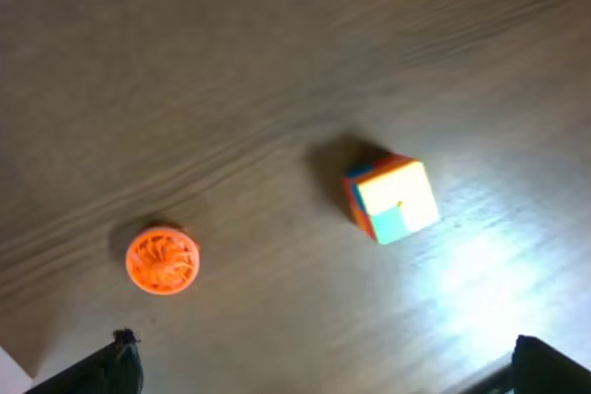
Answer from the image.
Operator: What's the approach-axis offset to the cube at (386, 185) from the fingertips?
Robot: About 7.9 in along the axis.
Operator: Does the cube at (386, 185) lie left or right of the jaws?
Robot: Looks like right.
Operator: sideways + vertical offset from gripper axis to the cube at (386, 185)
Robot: Move 1.9 in to the right and 1.2 in down.
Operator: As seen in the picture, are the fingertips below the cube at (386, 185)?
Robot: Yes.
